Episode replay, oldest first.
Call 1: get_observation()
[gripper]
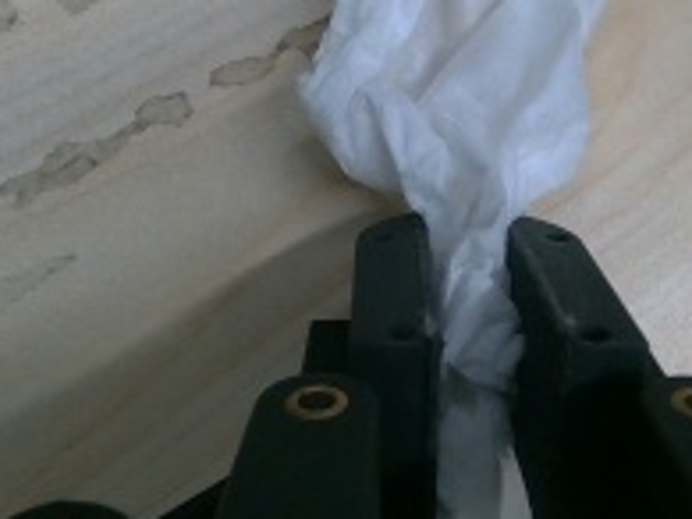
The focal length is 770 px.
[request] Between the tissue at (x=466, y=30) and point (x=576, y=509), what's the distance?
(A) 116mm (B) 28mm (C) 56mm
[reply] C
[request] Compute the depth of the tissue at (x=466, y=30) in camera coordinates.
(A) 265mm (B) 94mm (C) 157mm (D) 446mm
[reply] B
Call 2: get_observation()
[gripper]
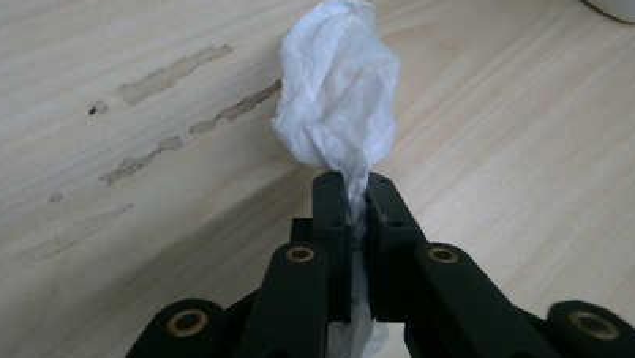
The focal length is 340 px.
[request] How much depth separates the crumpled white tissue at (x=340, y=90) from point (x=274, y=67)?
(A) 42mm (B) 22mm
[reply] A
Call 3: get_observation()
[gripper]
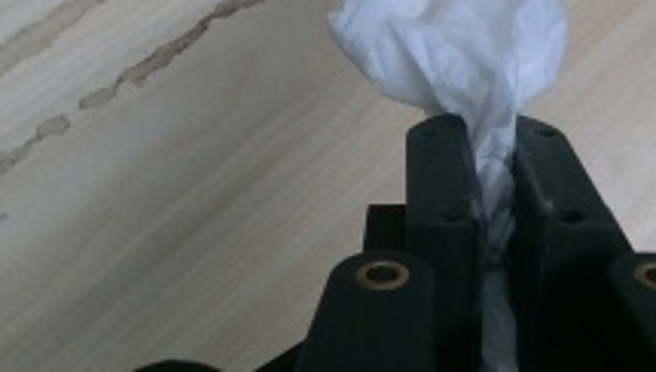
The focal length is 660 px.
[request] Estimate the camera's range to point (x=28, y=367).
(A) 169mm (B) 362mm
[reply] A
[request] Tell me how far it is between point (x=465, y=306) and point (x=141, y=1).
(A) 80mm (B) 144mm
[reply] B
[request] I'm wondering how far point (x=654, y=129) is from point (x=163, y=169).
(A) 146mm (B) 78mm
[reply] A
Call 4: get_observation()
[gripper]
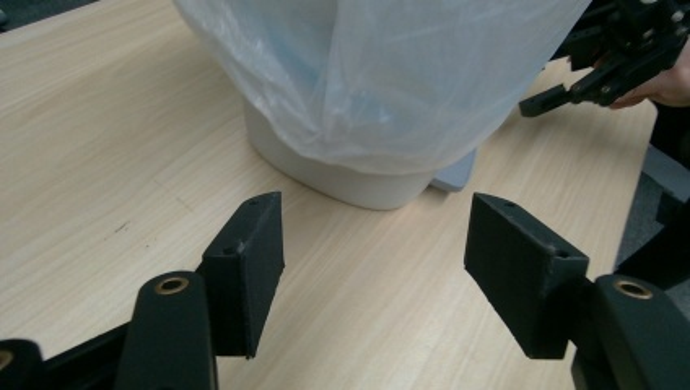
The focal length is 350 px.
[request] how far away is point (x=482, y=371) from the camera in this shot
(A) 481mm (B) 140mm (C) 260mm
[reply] C
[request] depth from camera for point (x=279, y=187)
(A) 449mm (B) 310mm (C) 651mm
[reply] B
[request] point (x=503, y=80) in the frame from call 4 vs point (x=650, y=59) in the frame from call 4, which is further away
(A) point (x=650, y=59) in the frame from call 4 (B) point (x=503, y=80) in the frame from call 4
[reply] A
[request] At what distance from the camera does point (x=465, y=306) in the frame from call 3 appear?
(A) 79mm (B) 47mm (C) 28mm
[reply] A
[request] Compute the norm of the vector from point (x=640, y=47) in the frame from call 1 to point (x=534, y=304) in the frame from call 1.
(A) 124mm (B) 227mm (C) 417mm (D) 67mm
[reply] D
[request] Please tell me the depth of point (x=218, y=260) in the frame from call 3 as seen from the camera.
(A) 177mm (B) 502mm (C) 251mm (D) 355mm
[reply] A
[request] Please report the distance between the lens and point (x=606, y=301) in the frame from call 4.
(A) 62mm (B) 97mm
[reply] A
